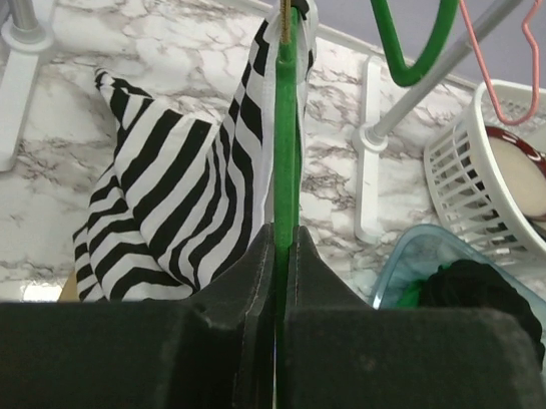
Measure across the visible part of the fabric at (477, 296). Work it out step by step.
Actual size ~ 17.2 cm
Opposite edges: (432, 274), (541, 328)
Apparent size = sqrt((541 - 432)**2 + (328 - 274)**2) = 122 px
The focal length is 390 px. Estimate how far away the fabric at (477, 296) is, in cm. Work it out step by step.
Distance from the camera = focal length * actual size / apparent size = 390 * 17.2 / 122 = 55.0 cm
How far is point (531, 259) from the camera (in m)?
0.568
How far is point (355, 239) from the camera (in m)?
0.598
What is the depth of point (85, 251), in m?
0.420
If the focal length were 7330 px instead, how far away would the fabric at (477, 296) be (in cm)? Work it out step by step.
Distance from the camera = focal length * actual size / apparent size = 7330 * 17.2 / 122 = 1033.4 cm
